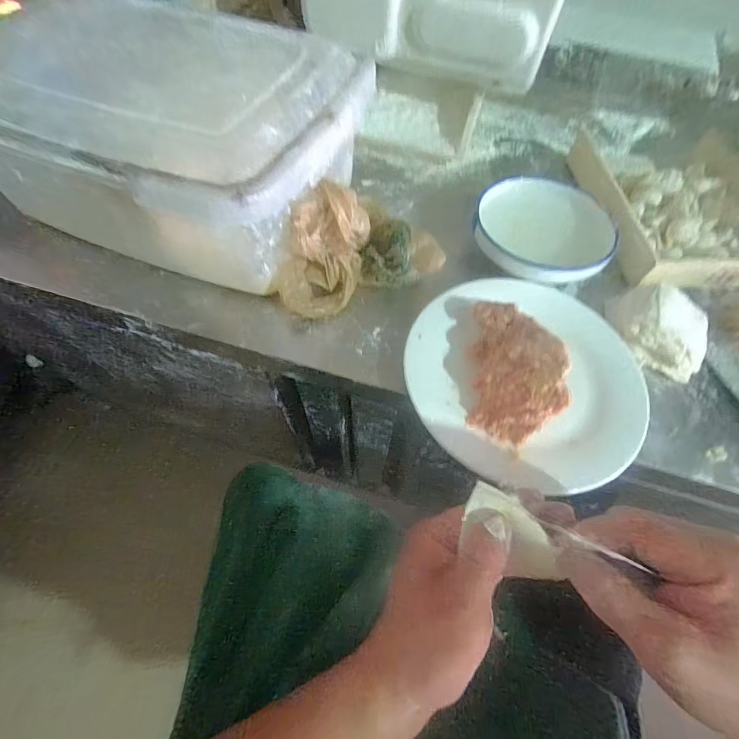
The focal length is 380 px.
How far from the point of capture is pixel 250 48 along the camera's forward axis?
0.374m

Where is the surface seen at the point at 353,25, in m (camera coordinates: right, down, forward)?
(-0.021, -0.431, 0.472)

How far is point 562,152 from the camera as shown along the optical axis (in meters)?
0.567

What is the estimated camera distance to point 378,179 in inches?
20.89

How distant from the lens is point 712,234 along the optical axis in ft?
1.478

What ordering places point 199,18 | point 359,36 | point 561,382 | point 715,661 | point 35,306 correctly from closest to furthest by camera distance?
point 715,661 < point 561,382 < point 199,18 < point 359,36 < point 35,306

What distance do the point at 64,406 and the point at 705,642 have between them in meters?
0.785

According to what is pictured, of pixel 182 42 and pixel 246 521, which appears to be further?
pixel 246 521

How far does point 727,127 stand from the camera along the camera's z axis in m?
0.599

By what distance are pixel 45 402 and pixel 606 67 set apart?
0.936m

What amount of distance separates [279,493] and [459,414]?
0.369 metres

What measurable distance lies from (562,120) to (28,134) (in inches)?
27.29

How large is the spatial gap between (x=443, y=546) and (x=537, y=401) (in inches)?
5.80

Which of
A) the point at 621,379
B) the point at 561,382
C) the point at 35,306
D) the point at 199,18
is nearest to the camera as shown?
the point at 561,382

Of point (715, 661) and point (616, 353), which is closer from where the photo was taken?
point (715, 661)

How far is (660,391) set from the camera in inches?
14.85

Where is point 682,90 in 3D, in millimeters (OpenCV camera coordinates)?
(414, -369, 498)

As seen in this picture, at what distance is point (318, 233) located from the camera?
1.294ft

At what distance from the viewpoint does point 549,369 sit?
31.4 centimetres

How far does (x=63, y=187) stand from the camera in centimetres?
36.0

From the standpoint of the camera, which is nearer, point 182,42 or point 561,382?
point 561,382

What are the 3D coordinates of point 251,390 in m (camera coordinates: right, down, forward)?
(-0.175, 0.031, 0.555)

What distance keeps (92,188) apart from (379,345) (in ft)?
0.997
